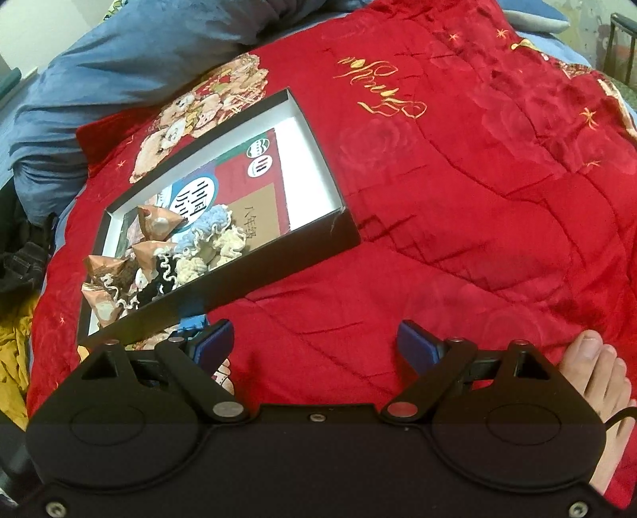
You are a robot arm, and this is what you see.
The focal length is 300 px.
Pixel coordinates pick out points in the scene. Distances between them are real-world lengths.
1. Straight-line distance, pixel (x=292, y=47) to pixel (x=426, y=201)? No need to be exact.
About 463 millimeters, straight-line.
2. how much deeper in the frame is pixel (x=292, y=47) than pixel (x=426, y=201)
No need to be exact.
by 267 millimeters
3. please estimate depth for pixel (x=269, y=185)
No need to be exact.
Approximately 278 millimeters.
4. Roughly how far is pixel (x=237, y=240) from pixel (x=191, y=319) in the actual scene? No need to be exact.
~79 millimeters
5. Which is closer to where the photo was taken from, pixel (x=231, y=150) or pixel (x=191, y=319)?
The nearer one is pixel (x=191, y=319).
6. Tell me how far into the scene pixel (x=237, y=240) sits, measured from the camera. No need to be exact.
Depth: 232 millimeters.
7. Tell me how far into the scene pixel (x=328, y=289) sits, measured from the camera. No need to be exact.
Depth: 207 millimeters.
